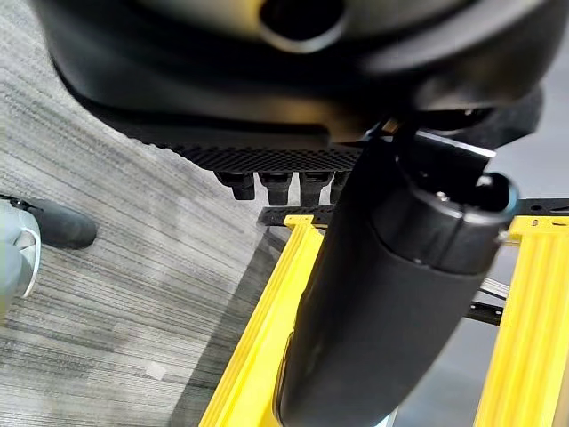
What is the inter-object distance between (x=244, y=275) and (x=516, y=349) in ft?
1.898

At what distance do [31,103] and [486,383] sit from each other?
75.8 centimetres

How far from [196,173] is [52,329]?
0.395 metres

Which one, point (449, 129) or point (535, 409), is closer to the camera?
point (449, 129)

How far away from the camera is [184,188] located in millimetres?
603

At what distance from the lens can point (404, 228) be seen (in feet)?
0.191

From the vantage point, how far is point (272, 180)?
0.169 m

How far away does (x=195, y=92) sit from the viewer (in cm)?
5.2

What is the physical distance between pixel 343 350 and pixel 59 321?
0.623 meters

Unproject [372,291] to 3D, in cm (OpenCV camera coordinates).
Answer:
(1.9, 1.7, 6.9)

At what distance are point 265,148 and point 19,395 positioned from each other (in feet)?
2.290

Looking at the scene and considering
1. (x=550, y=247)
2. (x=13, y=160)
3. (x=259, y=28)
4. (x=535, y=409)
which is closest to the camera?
(x=259, y=28)

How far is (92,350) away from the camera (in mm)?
527

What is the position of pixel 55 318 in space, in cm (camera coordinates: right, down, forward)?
(-43.8, 16.8, 48.7)

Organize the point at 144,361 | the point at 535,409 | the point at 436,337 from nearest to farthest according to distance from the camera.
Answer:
1. the point at 436,337
2. the point at 535,409
3. the point at 144,361

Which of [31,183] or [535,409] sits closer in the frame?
[535,409]

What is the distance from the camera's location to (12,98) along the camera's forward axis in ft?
1.387

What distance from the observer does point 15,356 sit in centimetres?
45.5

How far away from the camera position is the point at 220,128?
0.200 feet

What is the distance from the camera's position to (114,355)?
550 millimetres

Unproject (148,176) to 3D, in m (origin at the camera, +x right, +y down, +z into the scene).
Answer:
(-0.306, -0.102, 0.557)

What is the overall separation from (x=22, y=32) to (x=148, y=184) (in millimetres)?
302

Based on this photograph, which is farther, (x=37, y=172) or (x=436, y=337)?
(x=37, y=172)
